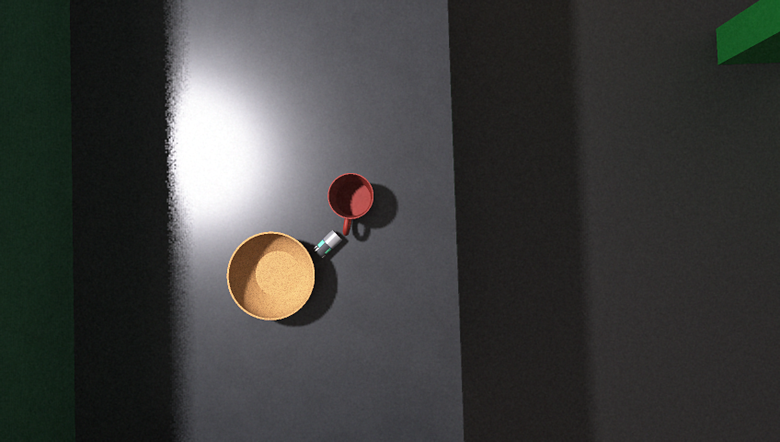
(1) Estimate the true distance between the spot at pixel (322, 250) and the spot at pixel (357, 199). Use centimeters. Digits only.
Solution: 11
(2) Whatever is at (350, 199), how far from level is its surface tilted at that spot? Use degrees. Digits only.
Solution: 0
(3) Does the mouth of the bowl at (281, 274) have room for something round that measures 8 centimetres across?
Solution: Yes.
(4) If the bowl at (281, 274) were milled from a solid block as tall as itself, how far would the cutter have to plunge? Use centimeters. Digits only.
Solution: 6
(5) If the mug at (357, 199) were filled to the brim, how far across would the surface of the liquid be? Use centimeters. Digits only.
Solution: 8
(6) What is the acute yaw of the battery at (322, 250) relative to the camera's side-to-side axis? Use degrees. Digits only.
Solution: 44
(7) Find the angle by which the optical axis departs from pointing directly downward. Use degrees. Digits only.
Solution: 2
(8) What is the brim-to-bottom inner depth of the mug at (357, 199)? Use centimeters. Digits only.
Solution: 6
